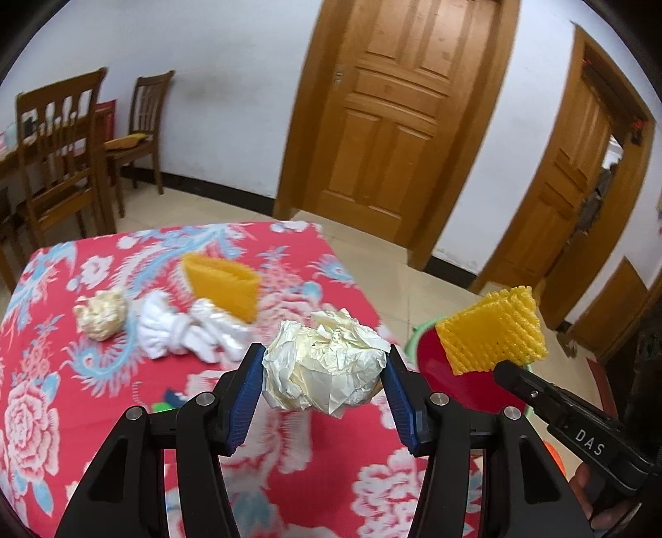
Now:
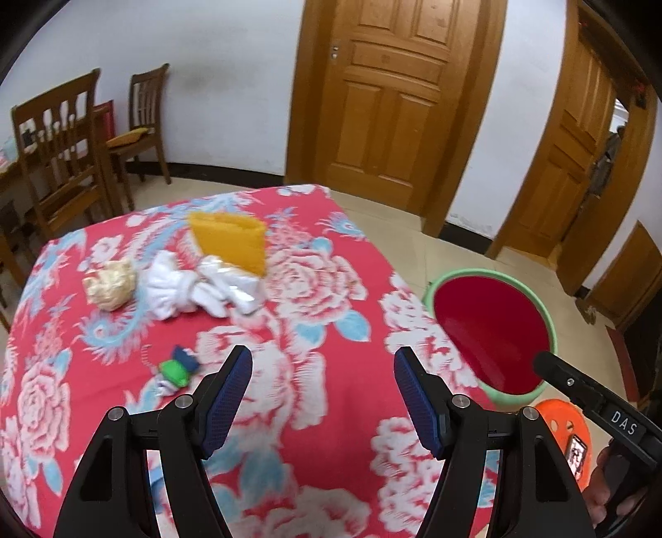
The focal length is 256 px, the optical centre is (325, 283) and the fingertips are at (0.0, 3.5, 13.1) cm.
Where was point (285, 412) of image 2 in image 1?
[273, 457]
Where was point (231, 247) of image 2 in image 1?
[224, 293]
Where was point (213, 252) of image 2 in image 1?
[206, 295]
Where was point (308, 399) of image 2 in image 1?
[294, 446]
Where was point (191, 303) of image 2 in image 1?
[183, 347]
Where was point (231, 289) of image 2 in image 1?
[222, 336]
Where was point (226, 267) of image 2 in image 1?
[218, 312]
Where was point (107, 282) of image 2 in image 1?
[98, 314]
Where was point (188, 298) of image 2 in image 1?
[180, 342]
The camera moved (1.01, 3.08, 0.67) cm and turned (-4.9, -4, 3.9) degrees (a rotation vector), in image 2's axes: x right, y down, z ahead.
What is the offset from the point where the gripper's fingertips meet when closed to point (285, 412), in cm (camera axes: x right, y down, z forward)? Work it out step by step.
In image 1: (273, 457)
Lens distortion: too large to triangulate
Depth ≈ 18.2 cm
Right of the camera ≈ -3.1 cm
Down from the camera ≈ 10.2 cm
Offset = (right, down, depth) - fingertips = (-3.1, 10.2, 18.2) - (0.0, 3.5, 13.1) = (-3.1, 6.7, 5.1) cm
If I closed now, would that point be between the fingertips? no
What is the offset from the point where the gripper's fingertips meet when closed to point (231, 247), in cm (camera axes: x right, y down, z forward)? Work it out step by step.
In image 1: (224, 293)
Lens distortion: too large to triangulate
Depth ≈ 23.3 cm
Right of the camera ≈ -9.0 cm
Down from the camera ≈ -3.4 cm
Offset = (right, down, depth) - fingertips = (-9.0, -3.4, 23.3) - (0.0, 3.5, 13.1) = (-9.0, -6.9, 10.2) cm
If I closed now, would that point be between the fingertips? no
